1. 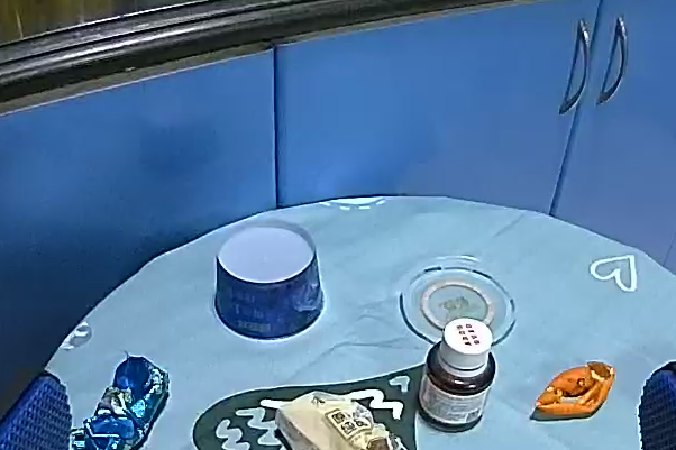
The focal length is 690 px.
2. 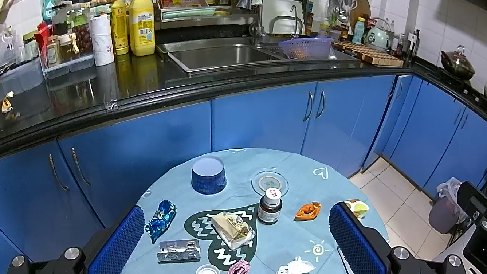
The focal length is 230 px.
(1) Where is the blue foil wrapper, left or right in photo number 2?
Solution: left
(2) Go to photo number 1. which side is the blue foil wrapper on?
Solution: left
